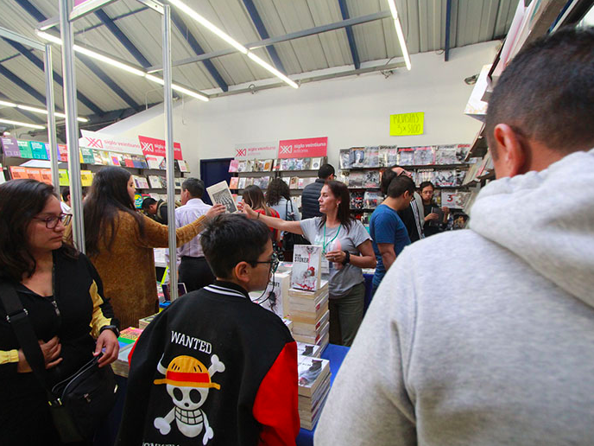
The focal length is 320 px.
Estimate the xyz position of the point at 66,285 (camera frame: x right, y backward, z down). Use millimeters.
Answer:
(-1008, -1390, 274)

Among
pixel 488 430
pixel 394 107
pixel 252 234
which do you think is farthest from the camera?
pixel 394 107

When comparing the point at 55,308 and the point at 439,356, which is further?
the point at 55,308

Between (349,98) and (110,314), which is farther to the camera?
(349,98)

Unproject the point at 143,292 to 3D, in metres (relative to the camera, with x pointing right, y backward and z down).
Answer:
(-0.98, -2.03, 0.44)

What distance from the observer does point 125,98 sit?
9.82 m

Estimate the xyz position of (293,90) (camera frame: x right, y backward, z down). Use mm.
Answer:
(-85, -8179, -3377)

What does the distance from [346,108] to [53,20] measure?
5633 mm

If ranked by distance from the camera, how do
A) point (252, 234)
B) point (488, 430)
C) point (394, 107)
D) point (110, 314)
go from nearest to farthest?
point (488, 430), point (252, 234), point (110, 314), point (394, 107)

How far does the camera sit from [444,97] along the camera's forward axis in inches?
264

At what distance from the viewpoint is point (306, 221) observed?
2607 millimetres

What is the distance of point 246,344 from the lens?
3.20 ft

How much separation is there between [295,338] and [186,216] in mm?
1776

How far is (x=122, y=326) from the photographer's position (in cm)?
199

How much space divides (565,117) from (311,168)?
737cm

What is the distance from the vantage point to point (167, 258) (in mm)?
3004

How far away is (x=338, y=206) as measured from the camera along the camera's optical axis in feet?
8.01

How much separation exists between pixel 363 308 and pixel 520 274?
2.45 m

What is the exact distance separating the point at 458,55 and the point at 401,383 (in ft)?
25.5

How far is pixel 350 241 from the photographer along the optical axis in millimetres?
2332

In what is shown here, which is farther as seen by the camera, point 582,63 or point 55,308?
point 55,308

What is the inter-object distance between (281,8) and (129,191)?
5900mm

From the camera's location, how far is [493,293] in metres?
0.40
